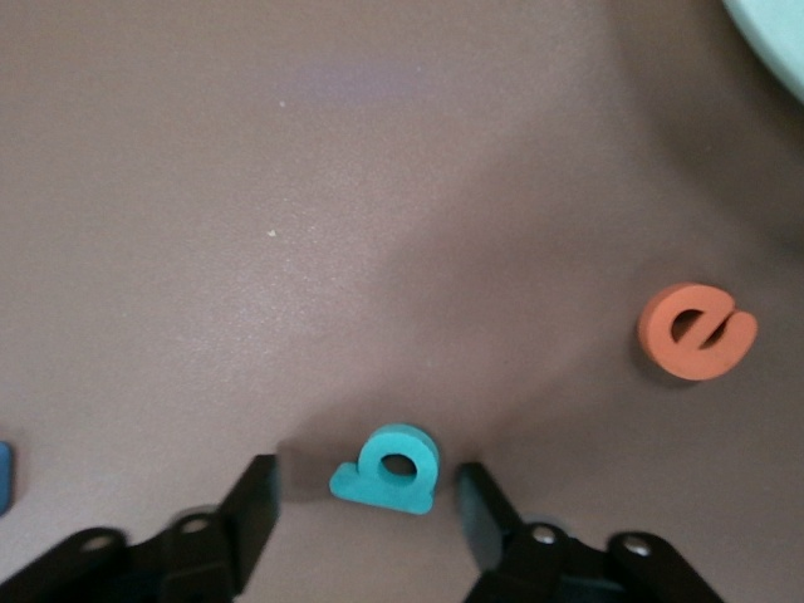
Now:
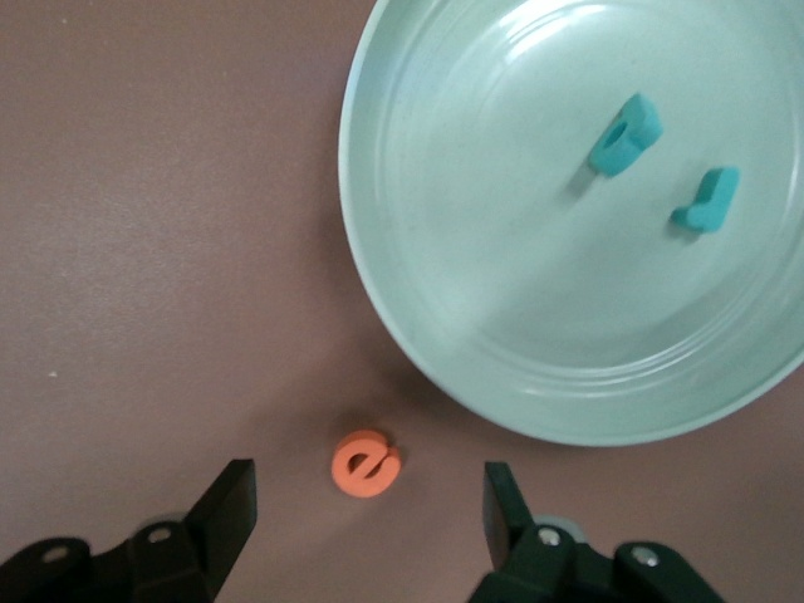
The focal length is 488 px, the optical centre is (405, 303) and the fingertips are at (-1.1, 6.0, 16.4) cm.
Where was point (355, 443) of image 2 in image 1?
[683, 293]
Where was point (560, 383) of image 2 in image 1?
out of view
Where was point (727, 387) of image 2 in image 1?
out of view
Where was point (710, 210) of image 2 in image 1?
out of view
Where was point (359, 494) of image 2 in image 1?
[692, 375]
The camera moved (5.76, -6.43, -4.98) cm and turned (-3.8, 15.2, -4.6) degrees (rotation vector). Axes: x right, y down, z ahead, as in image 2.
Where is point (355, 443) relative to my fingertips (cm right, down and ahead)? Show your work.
In image 1: (683, 293)
Lens distortion: small
Corrected for the turn = (683, 293) rotated by (3.8, -15.2, 4.6) degrees = (533, 278)
Disparity in x = 533 - 355 = 178 px
Pixels from centre = 533 - 405 = 128 px
Depth = (focal length * move right - pixels from centre * move ahead) / disparity = (488 * 5.76 - 128 * (-4.98)) / 178 = (2810.88 - (-637.44)) / 178 = 3448.32 / 178 = 19.4 cm
Right of the camera = (x - centre x) * depth / focal length = (355 - 405) * 19.4 / 488 = -2.0 cm
Down from the camera = (y - centre y) * depth / focal length = (443 - 303) * 19.4 / 488 = 5.6 cm
Offset = (right, down, depth) - fingertips = (-2.0, 5.6, 19.4) - (-1.1, 6.0, 16.4) = (-0.9, -0.4, 3.0) cm
Between the fingers? no
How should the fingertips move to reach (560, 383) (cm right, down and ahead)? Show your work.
In image 1: out of view, so can't triangulate
Estimated depth: about 19.1 cm
Right of the camera = (x - centre x) * depth / focal length = (560 - 405) * 19.1 / 488 = 6.1 cm
Down from the camera = (y - centre y) * depth / focal length = (383 - 303) * 19.1 / 488 = 3.1 cm
Offset = (right, down, depth) - fingertips = (6.1, 3.1, 19.1) - (-1.1, 6.0, 16.4) = (7.2, -2.9, 2.7) cm
Between the fingers? no
